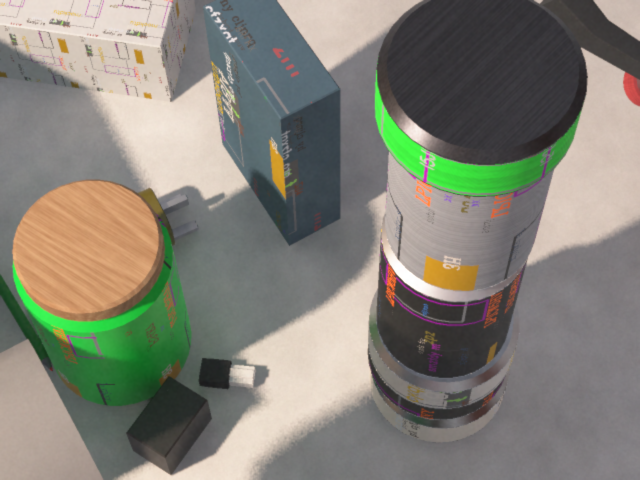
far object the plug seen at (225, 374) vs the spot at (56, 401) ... the plug seen at (225, 374)
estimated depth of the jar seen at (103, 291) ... 77 centimetres
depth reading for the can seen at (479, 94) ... 57 centimetres
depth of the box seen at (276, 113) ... 80 centimetres
